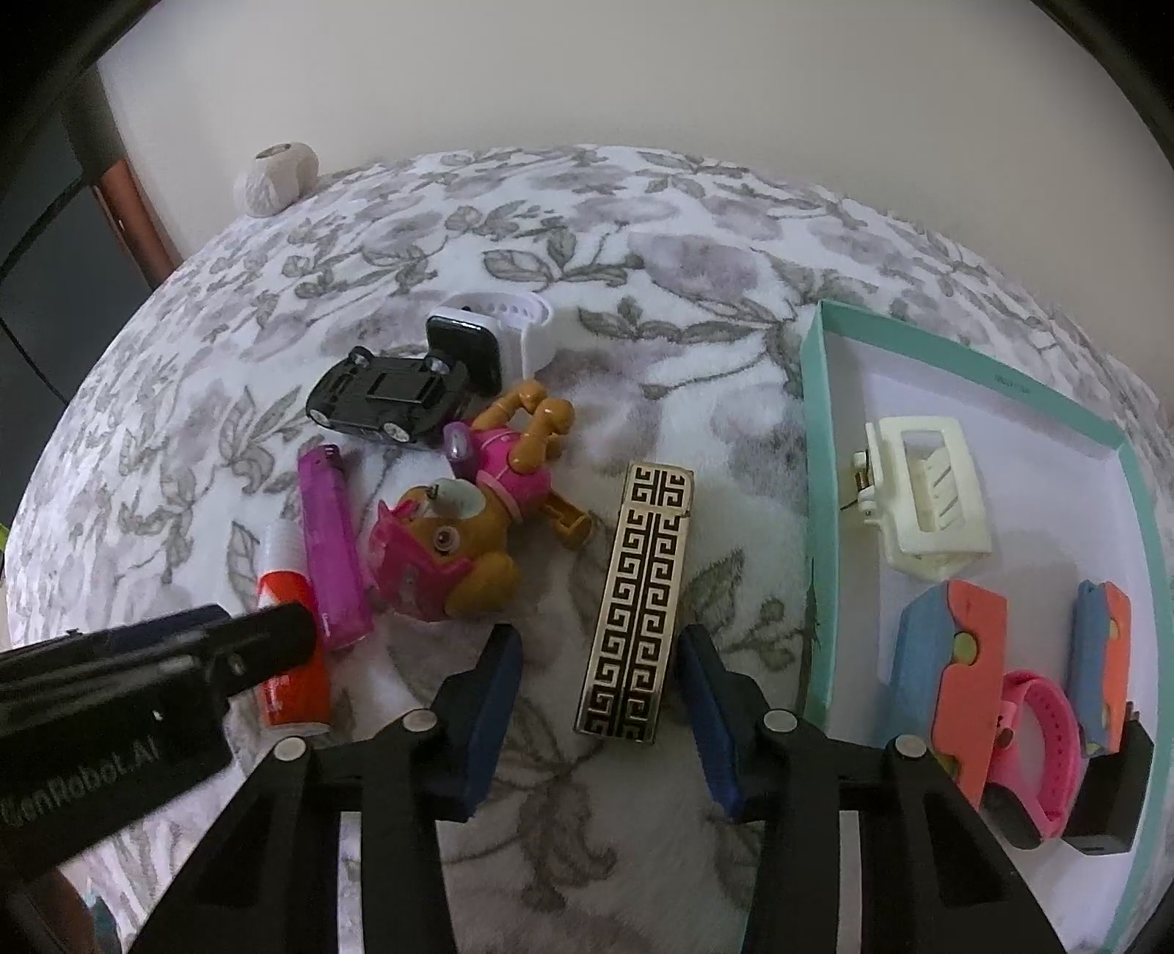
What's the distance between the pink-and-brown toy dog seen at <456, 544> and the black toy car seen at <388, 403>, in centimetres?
They're about 6.7 cm apart.
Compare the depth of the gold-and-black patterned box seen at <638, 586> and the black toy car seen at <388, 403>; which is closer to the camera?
It's the gold-and-black patterned box.
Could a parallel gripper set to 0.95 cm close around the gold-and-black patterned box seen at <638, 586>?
No.
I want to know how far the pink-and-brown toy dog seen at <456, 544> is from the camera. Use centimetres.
Its depth is about 11.2 cm.
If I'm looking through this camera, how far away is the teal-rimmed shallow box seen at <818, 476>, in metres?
Approximately 0.129 m.
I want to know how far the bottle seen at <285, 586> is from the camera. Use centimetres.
The camera is 12.2 cm from the bottle seen at <285, 586>.
